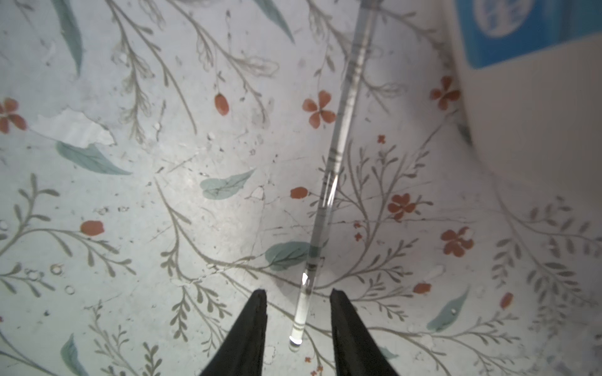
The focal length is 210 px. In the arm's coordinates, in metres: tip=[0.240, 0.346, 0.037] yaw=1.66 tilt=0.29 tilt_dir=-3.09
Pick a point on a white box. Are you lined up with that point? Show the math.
White box: at (537, 114)
Where the gripper would land: (296, 280)
Error right in the picture: about 0.067 m
Error up in the picture: about 0.073 m
Picture right, in the arm's axes = (cos(yaw), sin(yaw)) = (cos(1.66), sin(1.66)) = (-0.089, 0.996)
Picture up, in the arm's axes = (-sin(yaw), cos(yaw)) = (-0.996, -0.089)
Move = error right * picture right + error up * picture up = 0.067 * (-0.089, 0.996) + 0.073 * (-0.996, -0.089) = (-0.079, 0.060) m
New position = tip + move = (0.240, 0.346) + (-0.079, 0.060) = (0.161, 0.406) m
Distance to move = sqrt((-0.079)^2 + 0.060^2) = 0.099 m
Lined up (within 0.02 m)? 0.099 >= 0.02, so no
